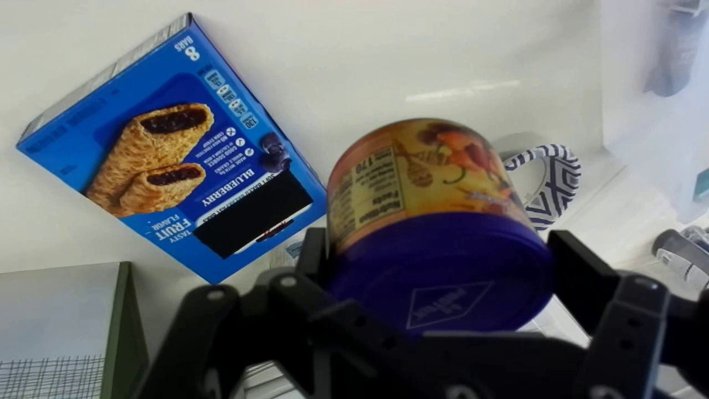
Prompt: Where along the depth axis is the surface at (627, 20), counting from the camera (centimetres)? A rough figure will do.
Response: The depth is 42 cm.

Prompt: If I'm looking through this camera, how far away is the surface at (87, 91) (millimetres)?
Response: Looks like 272 mm.

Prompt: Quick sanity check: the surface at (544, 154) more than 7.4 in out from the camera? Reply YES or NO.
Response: YES

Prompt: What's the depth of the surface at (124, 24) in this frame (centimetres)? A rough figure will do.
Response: Depth: 28 cm.

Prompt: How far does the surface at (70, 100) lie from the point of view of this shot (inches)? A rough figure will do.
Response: It's about 11 in away.

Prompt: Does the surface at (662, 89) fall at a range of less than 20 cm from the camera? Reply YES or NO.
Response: NO

